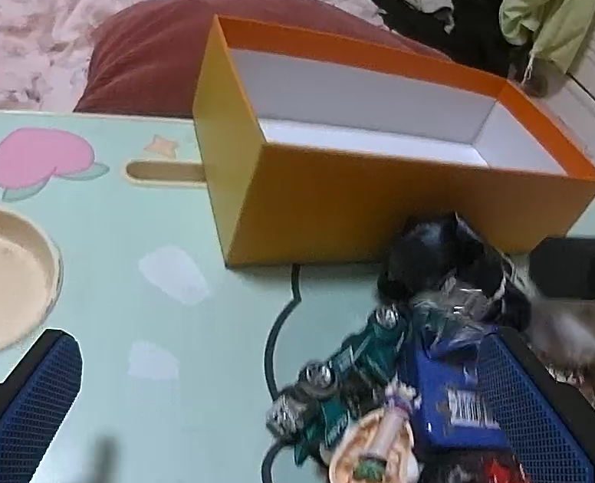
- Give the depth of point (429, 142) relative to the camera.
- About 34.6 centimeters
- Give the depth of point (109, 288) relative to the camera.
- About 17.9 centimeters
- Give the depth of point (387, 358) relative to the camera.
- About 16.8 centimeters
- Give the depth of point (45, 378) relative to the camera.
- About 9.0 centimeters
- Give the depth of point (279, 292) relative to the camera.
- About 20.5 centimeters
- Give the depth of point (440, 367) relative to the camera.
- About 17.0 centimeters
